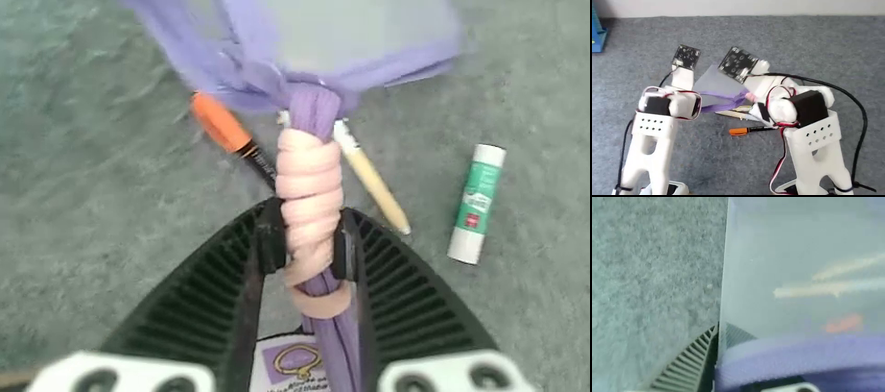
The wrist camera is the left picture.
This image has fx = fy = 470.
Give me the longest visible dimension of the green-and-white glue stick at column 476, row 203. It's 8.3 centimetres long.
